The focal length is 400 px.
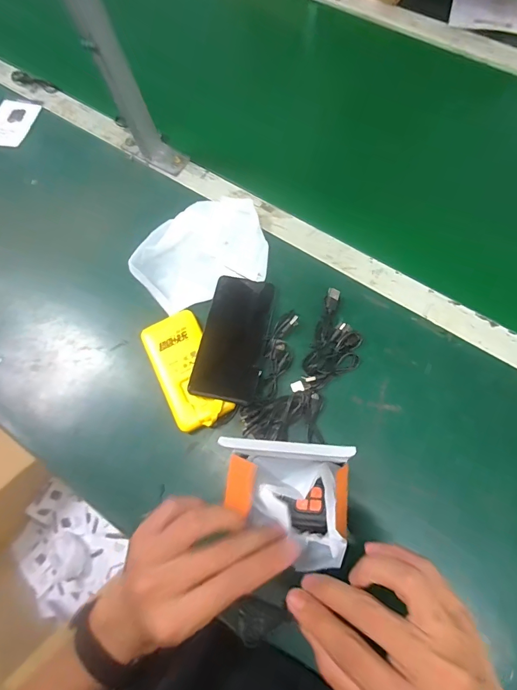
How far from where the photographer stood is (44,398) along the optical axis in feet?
1.571

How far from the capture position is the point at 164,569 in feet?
0.842

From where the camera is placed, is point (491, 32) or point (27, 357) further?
point (491, 32)

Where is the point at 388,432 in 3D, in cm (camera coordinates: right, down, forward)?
(14.6, 9.8, 43.5)

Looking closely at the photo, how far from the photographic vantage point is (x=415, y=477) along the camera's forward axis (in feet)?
1.373

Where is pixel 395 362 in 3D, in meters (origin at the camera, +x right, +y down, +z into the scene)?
(0.159, 0.021, 0.450)

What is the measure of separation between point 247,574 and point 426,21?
30.84 inches

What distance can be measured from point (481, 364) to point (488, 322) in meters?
0.058

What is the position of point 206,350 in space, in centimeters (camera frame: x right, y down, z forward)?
(-5.9, 0.7, 46.7)

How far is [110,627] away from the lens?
1.025 feet

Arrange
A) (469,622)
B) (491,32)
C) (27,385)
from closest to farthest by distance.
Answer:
(469,622)
(27,385)
(491,32)

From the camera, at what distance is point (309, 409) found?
444 millimetres

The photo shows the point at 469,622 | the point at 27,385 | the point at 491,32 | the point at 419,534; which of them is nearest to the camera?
the point at 469,622

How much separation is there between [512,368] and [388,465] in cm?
17.7

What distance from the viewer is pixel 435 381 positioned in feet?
1.438

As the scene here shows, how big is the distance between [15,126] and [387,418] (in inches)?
27.15

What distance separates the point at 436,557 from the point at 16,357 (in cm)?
52.9

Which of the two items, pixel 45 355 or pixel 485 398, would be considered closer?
pixel 485 398

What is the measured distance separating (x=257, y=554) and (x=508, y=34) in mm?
807

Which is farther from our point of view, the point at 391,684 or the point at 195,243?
the point at 195,243

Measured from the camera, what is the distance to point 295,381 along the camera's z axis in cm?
45.9

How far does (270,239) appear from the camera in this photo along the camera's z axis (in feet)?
1.720

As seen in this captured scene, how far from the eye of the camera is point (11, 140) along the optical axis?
628mm
